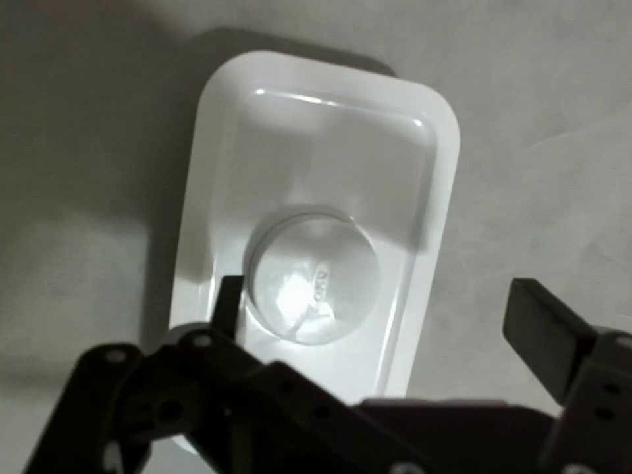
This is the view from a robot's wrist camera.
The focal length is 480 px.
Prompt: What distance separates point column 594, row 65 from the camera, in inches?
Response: 9.7

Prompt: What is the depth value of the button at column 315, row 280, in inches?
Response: 7.2

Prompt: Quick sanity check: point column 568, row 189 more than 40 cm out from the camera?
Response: No

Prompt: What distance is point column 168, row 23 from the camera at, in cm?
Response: 18.6

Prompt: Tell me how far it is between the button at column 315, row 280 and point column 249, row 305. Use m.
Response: 0.027

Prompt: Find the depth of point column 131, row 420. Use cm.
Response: 9.8

